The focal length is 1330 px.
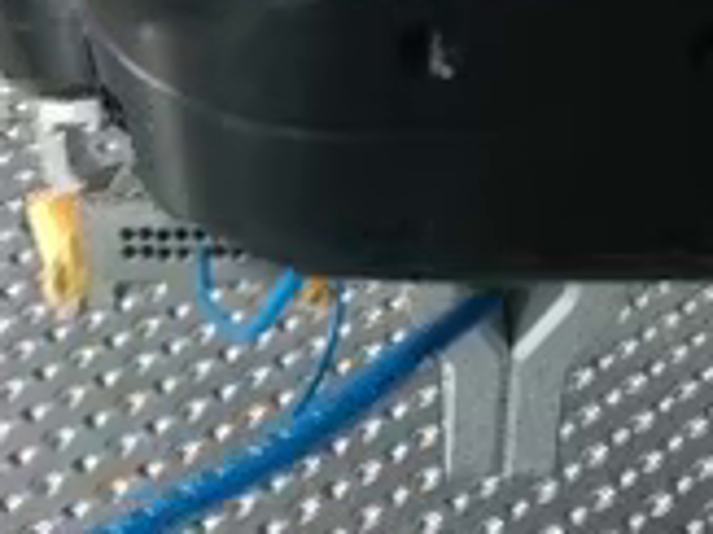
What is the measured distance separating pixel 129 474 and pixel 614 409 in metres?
0.18

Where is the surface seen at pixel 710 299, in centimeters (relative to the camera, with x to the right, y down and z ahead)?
(14.6, 1.3, 54.4)

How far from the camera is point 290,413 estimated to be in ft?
1.50

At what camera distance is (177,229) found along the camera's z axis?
0.959 ft

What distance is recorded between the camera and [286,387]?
18.31 inches

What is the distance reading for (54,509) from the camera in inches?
16.05

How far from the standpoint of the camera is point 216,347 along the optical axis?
0.48m

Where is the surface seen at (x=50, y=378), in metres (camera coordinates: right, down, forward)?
(-0.104, 0.038, 0.453)

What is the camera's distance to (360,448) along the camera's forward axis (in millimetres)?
447

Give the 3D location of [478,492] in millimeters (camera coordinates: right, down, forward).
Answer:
(41, 76, 442)

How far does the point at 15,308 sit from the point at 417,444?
152 mm

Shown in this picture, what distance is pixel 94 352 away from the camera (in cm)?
46.6

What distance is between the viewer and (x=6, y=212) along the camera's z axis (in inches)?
20.62

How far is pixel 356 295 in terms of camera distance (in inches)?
20.14

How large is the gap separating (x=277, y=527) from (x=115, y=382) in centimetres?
8.2
